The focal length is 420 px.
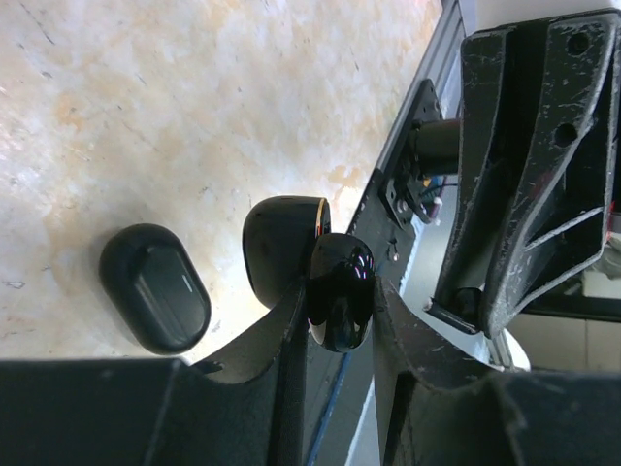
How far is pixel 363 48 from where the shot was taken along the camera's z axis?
0.389 meters

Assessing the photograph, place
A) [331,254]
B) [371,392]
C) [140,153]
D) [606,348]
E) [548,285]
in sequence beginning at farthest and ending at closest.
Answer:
1. [606,348]
2. [371,392]
3. [140,153]
4. [548,285]
5. [331,254]

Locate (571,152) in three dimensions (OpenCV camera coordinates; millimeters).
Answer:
(97, -30, 148)

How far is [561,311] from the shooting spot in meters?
3.907

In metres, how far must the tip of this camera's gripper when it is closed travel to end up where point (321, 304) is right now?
0.021

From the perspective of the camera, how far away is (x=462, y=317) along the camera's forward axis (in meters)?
0.156

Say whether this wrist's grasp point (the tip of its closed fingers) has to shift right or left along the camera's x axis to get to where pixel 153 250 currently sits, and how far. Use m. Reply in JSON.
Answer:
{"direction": "left", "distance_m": 0.080}

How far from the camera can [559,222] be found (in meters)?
0.166

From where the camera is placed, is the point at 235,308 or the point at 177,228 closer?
the point at 177,228

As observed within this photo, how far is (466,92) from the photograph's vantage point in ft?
0.590

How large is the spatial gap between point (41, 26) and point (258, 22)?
0.448ft

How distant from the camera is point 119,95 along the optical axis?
20.0 cm

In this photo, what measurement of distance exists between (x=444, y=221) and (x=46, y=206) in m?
0.489

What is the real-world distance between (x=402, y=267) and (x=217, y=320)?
0.255 metres

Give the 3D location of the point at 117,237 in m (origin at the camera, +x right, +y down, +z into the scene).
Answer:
(-0.083, 0.002, 0.187)

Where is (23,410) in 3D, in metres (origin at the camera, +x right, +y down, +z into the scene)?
(-0.022, 0.013, 0.033)

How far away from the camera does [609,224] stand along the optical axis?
0.182 meters

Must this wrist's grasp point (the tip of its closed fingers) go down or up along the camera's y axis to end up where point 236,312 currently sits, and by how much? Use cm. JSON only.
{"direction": "down", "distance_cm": 2.9}

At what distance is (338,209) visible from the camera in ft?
1.175

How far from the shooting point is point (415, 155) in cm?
45.1

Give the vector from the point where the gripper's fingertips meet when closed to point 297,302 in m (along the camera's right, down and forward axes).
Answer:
(-0.015, 0.000, -0.029)

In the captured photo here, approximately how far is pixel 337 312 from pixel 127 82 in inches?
6.02

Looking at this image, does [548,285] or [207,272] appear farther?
[207,272]

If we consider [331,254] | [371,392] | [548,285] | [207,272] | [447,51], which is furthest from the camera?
[447,51]

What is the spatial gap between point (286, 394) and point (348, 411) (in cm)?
31.8

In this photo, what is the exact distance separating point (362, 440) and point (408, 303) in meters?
0.155
